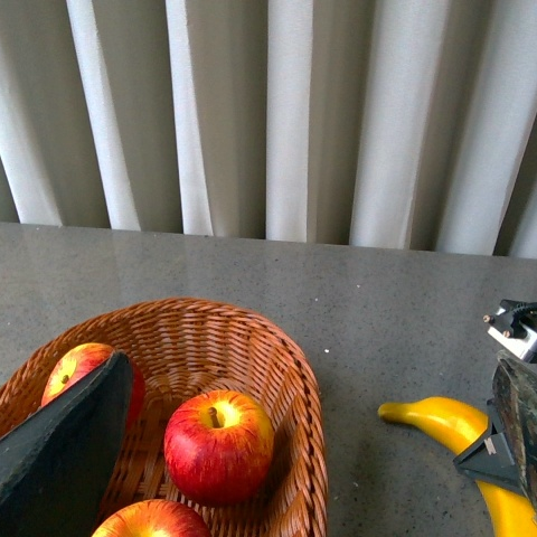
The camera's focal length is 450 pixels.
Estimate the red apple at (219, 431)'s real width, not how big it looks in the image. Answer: ~6.9 cm.
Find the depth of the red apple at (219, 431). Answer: ~28.3 cm.
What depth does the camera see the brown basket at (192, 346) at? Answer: ~43.0 cm.
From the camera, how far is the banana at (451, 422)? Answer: ~36.4 cm.
